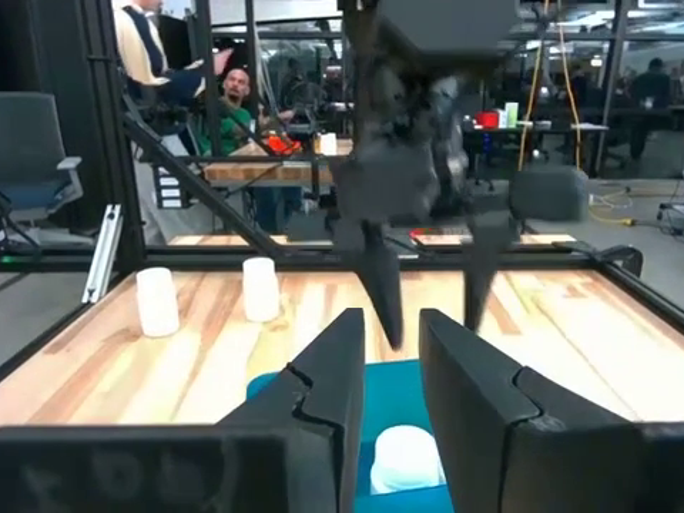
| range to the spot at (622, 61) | 427.8 centimetres. |
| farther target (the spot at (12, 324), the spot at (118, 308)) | The spot at (12, 324). |
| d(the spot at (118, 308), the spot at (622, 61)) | 508.9 centimetres. |
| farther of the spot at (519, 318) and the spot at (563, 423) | The spot at (519, 318). |
